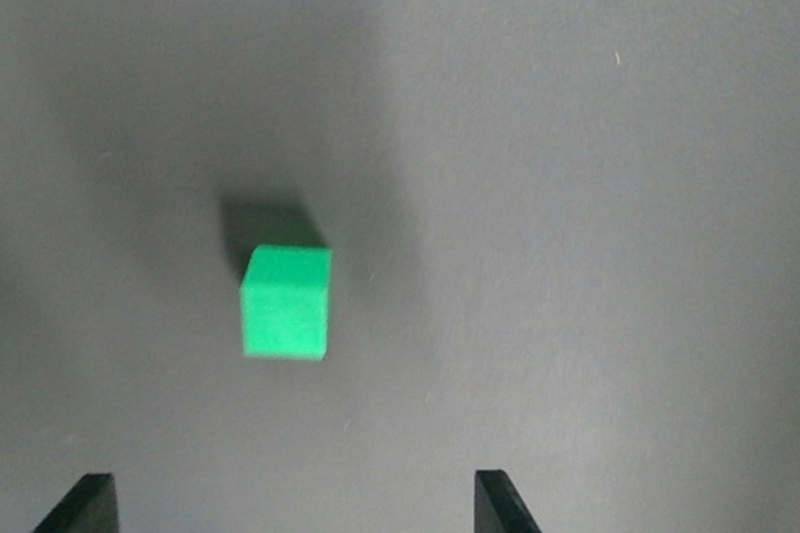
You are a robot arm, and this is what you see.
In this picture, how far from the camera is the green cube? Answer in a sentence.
I'd say 25.2cm.
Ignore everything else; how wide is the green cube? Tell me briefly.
roughly 3.6cm
